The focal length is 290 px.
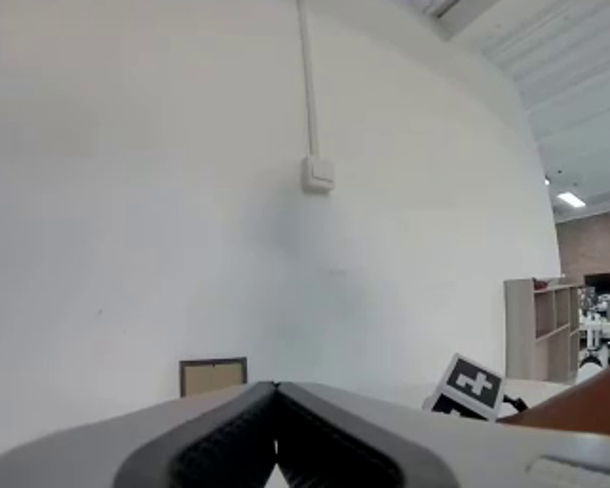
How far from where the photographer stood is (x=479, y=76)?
1.71 meters

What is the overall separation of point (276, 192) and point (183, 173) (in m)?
0.26

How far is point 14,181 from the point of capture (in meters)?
0.48

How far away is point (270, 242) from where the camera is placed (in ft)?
2.50

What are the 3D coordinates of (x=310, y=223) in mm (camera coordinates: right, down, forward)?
(17, -61, 829)

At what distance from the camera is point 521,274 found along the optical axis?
1430mm

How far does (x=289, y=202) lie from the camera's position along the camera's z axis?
810mm

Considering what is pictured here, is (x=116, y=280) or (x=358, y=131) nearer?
(x=116, y=280)

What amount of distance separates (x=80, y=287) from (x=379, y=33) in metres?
1.61

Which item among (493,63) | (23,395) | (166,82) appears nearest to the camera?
(23,395)

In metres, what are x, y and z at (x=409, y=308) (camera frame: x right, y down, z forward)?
(0.361, 0.221, 0.955)

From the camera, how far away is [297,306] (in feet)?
2.50

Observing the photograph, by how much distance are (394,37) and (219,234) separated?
139.5 cm

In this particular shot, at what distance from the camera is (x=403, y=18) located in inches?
55.25

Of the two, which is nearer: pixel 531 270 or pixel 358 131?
pixel 358 131

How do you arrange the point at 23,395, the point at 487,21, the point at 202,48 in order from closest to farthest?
the point at 23,395, the point at 202,48, the point at 487,21

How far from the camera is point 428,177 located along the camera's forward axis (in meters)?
1.14

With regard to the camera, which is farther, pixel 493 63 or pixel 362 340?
pixel 493 63

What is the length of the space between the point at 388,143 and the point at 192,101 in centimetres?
72.2

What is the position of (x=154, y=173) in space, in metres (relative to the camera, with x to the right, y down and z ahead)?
(-0.374, -0.179, 0.647)

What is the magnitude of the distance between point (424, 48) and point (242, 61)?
46.95 inches

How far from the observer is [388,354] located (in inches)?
34.68

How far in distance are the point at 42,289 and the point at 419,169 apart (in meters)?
1.29
